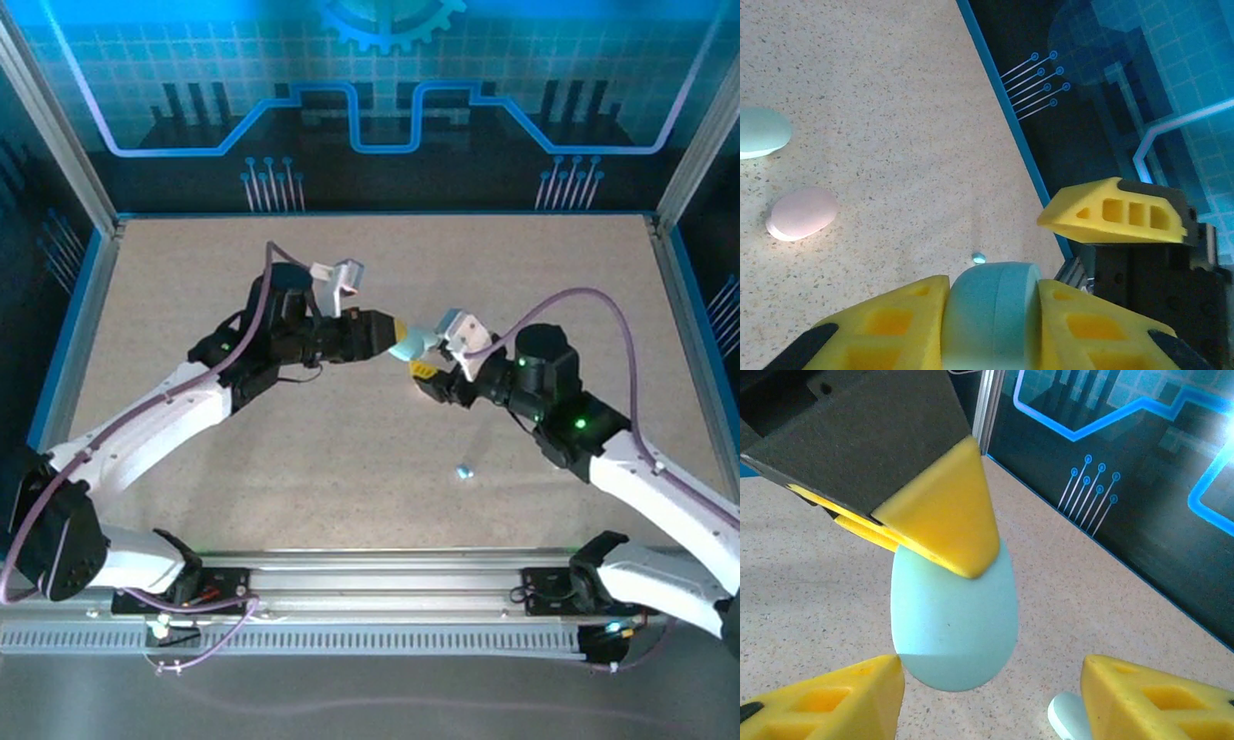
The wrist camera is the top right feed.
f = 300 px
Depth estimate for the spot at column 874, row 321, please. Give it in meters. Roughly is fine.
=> 0.07m, roughly.
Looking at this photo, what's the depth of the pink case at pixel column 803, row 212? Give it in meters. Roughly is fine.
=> The pink case at pixel column 803, row 212 sits about 0.27m away.
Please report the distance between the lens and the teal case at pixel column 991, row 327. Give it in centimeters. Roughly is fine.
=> 7cm from the camera.
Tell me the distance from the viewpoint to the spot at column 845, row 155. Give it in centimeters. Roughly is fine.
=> Close to 35cm.
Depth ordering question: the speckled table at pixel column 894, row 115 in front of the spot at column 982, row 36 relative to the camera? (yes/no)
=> yes
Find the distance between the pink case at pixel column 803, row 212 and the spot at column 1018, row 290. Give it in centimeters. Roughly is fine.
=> About 26cm apart.
